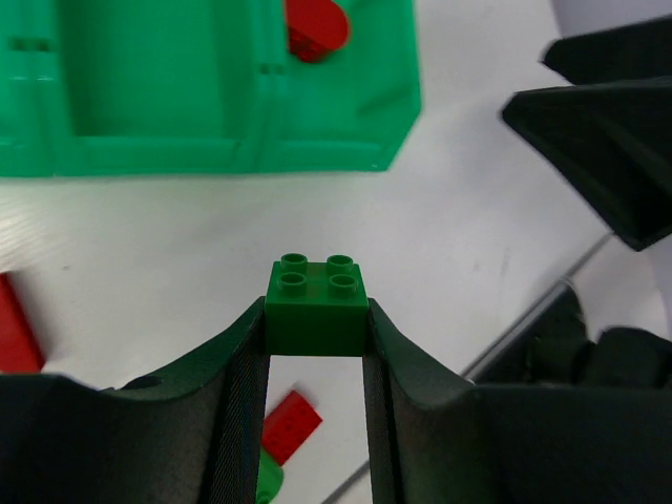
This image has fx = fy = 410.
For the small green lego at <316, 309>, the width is 0.031m.
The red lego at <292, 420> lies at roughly 0.330m from the camera.
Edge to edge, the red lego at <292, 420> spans 0.048m.
